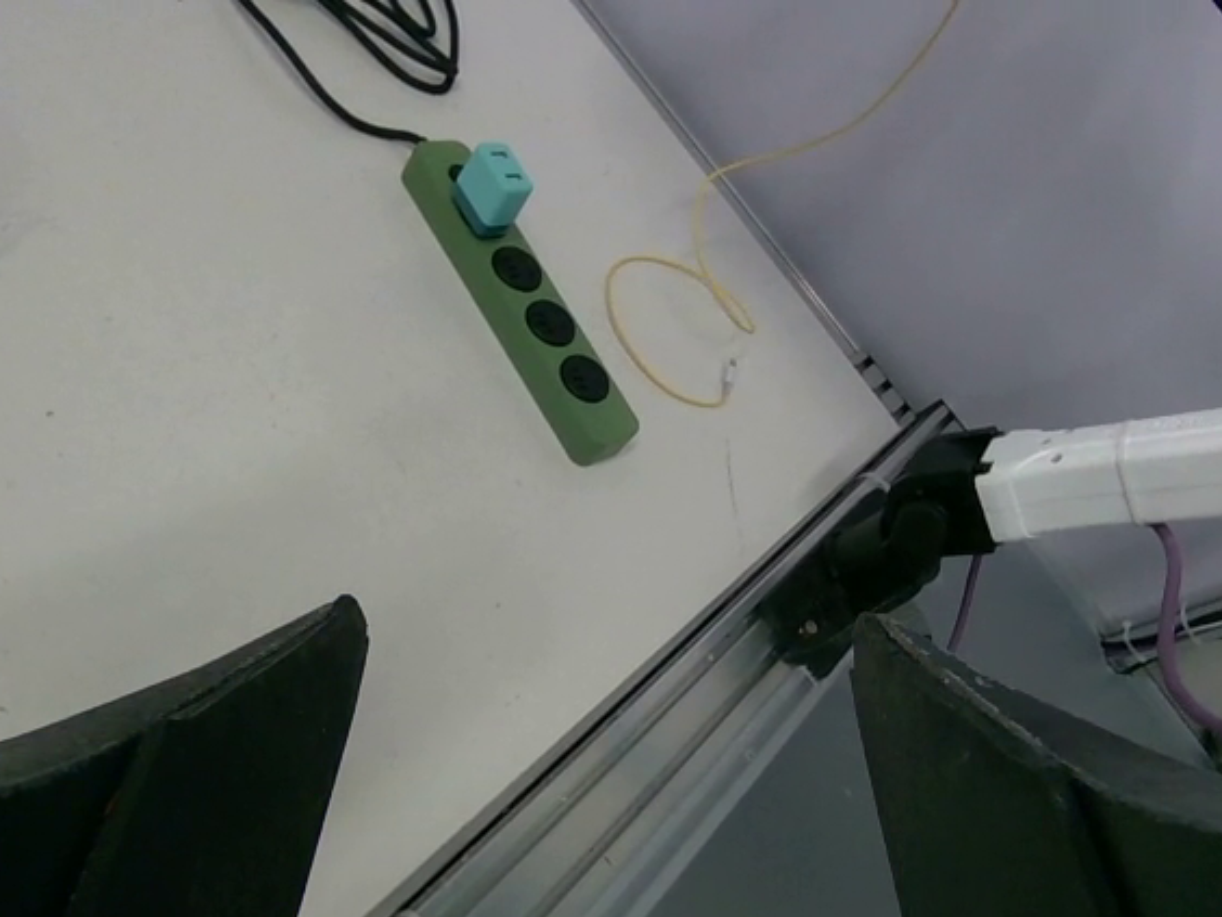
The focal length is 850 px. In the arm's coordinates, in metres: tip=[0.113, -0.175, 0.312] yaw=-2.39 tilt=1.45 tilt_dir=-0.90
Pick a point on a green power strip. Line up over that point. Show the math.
Green power strip: pixel (592, 421)
Going straight down, the gripper lands at: (255, 867)
Gap right in the image ~ 0.138 m
Gap up in the image ~ 0.282 m
Image right, in the arm's axes = (cos(yaw), sin(yaw)) = (cos(-2.39), sin(-2.39)) = (-0.731, -0.683)
Image up, in the arm's axes = (-sin(yaw), cos(yaw)) = (0.683, -0.731)
Move = gap right * image right + gap up * image up = 0.138 * (-0.731, -0.683) + 0.282 * (0.683, -0.731) = (0.092, -0.300) m
Goal = tip + move = (0.113, -0.175) + (0.092, -0.300) = (0.205, -0.475) m
Length of the move = sqrt(0.092**2 + (-0.300)**2) = 0.314 m
Lined up before moving (within 0.02 m)? 0.314 >= 0.02, so no
